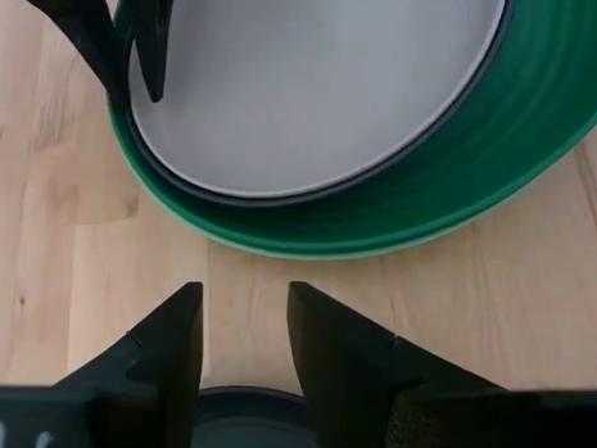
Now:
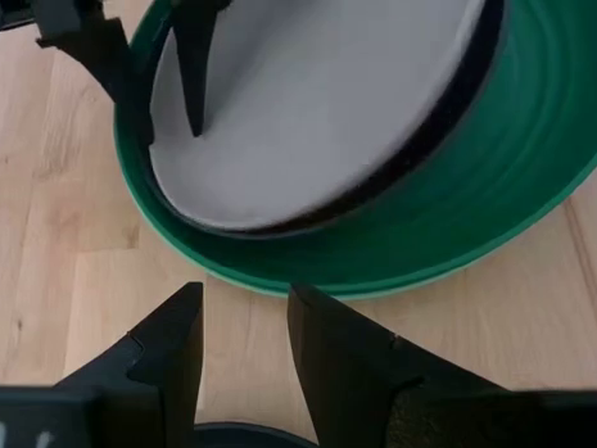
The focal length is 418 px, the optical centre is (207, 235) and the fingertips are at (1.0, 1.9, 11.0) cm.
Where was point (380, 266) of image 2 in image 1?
[387, 219]
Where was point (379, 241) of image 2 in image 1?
[385, 194]
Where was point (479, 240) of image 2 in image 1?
[489, 189]
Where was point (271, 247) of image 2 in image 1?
[272, 207]
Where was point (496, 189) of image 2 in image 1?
[505, 133]
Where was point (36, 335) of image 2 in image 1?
[39, 310]
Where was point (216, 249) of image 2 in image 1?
[217, 215]
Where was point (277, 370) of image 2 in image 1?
[283, 333]
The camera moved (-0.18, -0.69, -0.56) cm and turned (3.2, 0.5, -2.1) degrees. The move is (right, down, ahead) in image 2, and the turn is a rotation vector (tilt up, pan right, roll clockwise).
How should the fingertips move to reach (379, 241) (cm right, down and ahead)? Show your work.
In image 1: (385, 194)
Lens distortion: small, but the shift is too small to rely on once the turn is undone
Depth by eye ≈ 19.3 cm
Right of the camera = (x - centre x) * depth / focal length = (379 - 207) * 19.3 / 418 = 7.9 cm
Down from the camera = (y - centre y) * depth / focal length = (241 - 235) * 19.3 / 418 = 0.3 cm
From the fingertips = (right, down, depth) - fingertips = (7.9, 0.3, 19.3) - (1.0, 1.9, 11.0) = (6.9, -1.6, 8.3) cm
Between the fingers? no
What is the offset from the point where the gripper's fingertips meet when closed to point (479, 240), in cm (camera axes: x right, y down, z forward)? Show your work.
In image 1: (489, 189)
Lens distortion: small, but the shift is too small to rely on once the turn is undone
Depth by eye ≈ 17.0 cm
Right of the camera = (x - centre x) * depth / focal length = (479 - 207) * 17.0 / 418 = 11.1 cm
Down from the camera = (y - centre y) * depth / focal length = (240 - 235) * 17.0 / 418 = 0.2 cm
From the fingertips = (right, down, depth) - fingertips = (11.1, 0.2, 17.0) - (1.0, 1.9, 11.0) = (10.1, -1.7, 6.0) cm
Between the fingers? no
